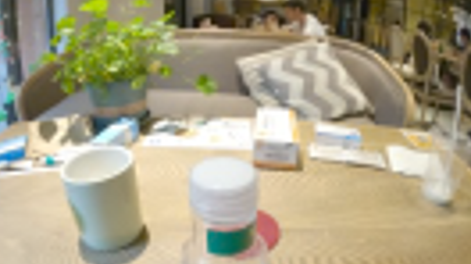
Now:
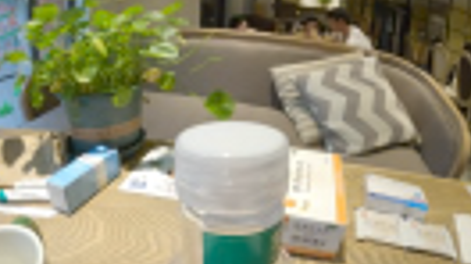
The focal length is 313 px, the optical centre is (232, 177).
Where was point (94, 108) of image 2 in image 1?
[117, 91]
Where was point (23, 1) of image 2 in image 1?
[6, 17]
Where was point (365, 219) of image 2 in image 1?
[316, 148]
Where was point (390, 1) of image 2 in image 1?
out of view
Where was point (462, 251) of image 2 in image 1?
[391, 164]
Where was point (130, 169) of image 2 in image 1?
[145, 135]
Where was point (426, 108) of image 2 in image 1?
[376, 82]
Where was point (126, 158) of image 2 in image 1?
[142, 127]
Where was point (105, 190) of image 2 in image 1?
[131, 148]
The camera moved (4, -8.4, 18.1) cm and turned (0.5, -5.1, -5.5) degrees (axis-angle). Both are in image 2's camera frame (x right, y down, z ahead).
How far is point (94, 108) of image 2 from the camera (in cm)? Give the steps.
Match in image 1: (117, 91)
Lens distortion: too large to triangulate
Estimated depth ≈ 41.9 cm
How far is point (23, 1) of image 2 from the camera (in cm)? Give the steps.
Match in image 1: (6, 17)
Lens distortion: too large to triangulate
Estimated depth ≈ 112.6 cm
